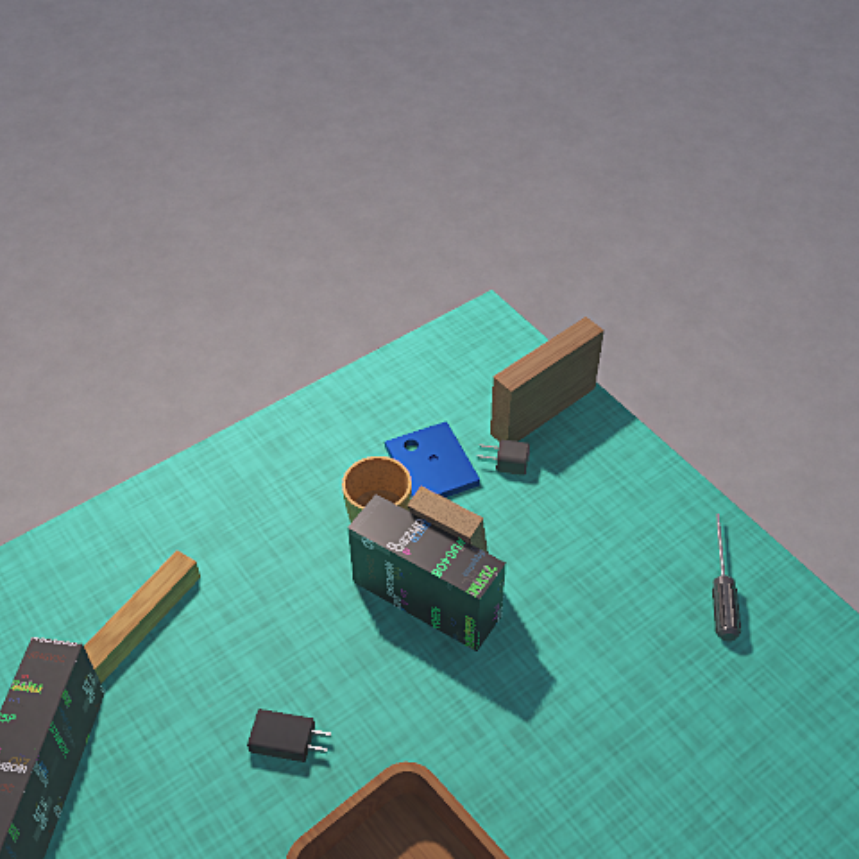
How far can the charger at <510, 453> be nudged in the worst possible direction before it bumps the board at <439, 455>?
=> 0.006 meters.
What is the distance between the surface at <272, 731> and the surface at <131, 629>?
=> 0.146 meters.
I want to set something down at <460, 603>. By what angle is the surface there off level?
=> 90 deg.
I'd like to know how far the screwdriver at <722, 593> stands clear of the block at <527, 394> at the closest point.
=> 0.179 meters.
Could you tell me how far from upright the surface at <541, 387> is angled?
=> 0 deg.
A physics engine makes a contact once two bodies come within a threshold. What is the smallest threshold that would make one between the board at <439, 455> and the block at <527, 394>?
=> 0.033 meters.
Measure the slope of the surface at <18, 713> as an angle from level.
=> 0 deg.
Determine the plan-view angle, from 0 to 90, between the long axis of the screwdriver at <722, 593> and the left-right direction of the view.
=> 85 deg.
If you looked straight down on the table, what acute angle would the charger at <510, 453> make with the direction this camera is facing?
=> 79 deg.
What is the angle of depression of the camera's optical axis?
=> 50 deg.
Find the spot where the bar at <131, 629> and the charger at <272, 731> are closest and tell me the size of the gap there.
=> 0.124 meters.
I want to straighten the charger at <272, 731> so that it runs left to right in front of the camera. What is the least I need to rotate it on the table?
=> 11 deg.
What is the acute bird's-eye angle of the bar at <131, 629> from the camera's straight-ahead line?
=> 34 deg.
